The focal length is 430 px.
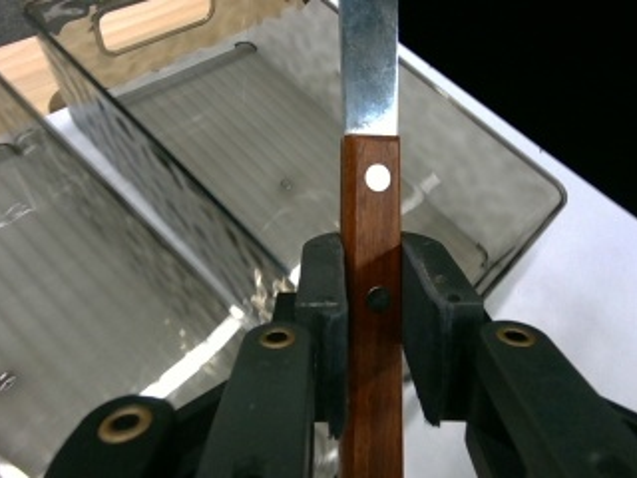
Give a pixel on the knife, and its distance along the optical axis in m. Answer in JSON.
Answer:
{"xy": [371, 247], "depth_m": 0.087}

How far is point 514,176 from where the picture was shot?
0.243 meters

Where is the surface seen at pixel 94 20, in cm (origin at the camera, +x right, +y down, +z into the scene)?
(-12.8, -12.5, 25.1)

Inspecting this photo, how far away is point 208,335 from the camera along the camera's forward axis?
0.753ft

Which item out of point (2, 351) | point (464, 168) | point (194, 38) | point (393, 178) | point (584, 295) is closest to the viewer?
point (393, 178)

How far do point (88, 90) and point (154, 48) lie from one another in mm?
96

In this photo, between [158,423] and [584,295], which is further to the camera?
[584,295]

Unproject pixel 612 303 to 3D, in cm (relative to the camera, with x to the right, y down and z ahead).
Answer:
(20.3, 4.5, 28.8)

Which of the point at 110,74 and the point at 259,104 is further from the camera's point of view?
the point at 259,104

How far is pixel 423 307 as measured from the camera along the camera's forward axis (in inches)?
2.98

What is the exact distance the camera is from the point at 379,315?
0.089 meters

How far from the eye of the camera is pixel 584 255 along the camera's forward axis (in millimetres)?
305

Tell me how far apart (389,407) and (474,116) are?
0.204 metres

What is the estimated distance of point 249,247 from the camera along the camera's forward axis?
179 mm

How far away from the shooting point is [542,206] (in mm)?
234

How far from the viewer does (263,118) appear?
1.030 ft

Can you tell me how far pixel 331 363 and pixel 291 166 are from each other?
0.236m

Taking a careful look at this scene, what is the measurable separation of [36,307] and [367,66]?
214 millimetres
